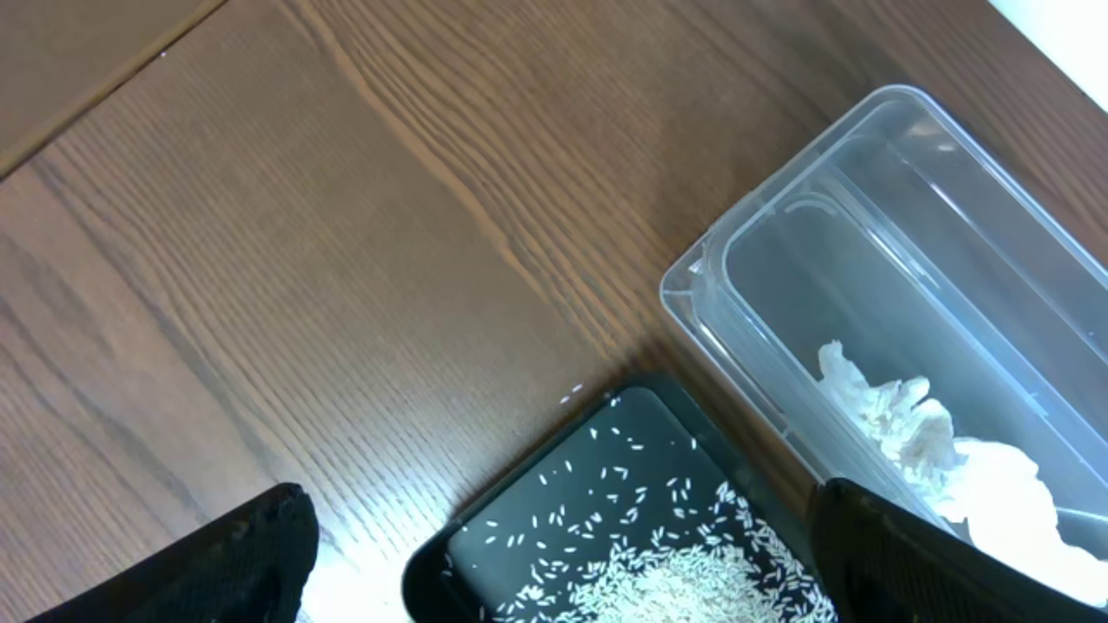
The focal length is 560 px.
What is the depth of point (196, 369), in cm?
35.2
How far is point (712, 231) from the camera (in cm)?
35.6
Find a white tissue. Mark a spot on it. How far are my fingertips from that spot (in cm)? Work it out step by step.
Where the fingertips would meet: at (552, 512), depth ≈ 9.5 cm
White tissue: at (975, 481), depth ≈ 29.8 cm
Forward = object depth - fingertip depth = 29.8 - 9.5 = 20.3 cm
Right of the fingertips ≈ 22.5 cm
Down from the fingertips ≈ 5.7 cm
Distance = √(forward² + right² + down²) = √(20.3² + 22.5² + 5.7²) = 30.8 cm
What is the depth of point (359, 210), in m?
0.363
